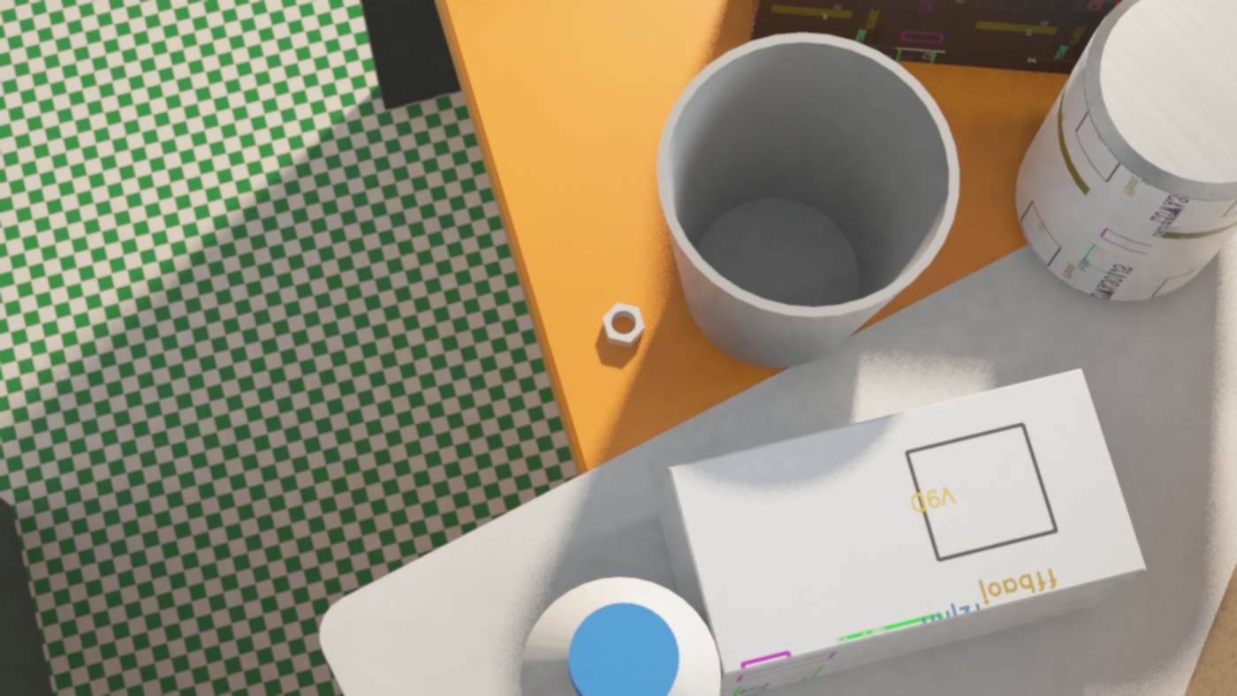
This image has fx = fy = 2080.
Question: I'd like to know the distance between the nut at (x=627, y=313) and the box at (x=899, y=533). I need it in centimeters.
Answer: 13.9 cm.

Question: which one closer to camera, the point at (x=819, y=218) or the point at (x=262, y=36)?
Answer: The point at (x=819, y=218).

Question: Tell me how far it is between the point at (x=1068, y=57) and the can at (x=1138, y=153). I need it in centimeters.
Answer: 12.2 cm.

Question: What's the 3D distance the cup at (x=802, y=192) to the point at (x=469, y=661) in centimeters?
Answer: 19.9 cm.

